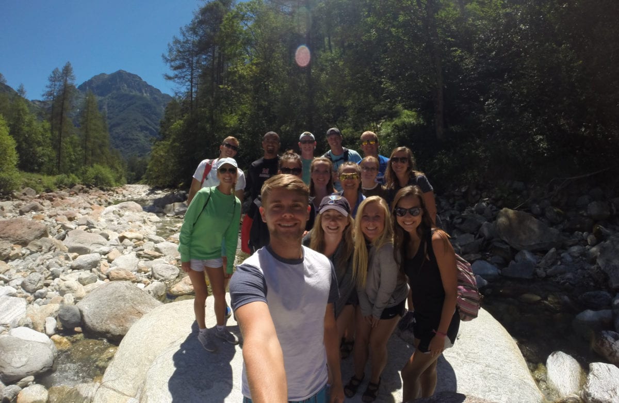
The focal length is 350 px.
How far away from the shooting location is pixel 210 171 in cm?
477

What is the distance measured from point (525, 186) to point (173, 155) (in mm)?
25103

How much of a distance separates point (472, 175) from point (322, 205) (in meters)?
12.5

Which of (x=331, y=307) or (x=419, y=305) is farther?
(x=419, y=305)

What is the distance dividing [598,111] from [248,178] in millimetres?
11335

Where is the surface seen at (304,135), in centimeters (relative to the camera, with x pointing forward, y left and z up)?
(471, 7, 87)

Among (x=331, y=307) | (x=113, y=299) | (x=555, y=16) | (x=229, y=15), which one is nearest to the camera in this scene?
(x=331, y=307)

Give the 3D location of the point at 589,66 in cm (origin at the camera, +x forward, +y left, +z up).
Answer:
(1021, -808, 390)

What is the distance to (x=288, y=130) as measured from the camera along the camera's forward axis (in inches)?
759

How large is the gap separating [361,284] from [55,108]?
5259 cm

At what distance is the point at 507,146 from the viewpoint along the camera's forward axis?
512 inches

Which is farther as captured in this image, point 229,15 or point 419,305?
point 229,15

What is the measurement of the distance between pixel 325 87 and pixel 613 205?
13.3 m

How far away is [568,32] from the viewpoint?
1073cm

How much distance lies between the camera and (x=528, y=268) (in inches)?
347

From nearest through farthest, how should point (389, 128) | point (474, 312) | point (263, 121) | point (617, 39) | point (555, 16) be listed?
point (474, 312) < point (617, 39) < point (555, 16) < point (389, 128) < point (263, 121)

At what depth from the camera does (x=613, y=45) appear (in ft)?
30.7

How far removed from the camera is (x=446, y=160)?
576 inches

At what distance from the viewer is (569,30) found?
10680 millimetres

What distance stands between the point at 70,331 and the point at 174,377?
12.6ft

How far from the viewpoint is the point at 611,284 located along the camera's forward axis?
762cm

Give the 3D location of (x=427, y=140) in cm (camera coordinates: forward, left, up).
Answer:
(1648, -549, 284)

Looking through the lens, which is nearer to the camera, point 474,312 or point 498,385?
point 474,312
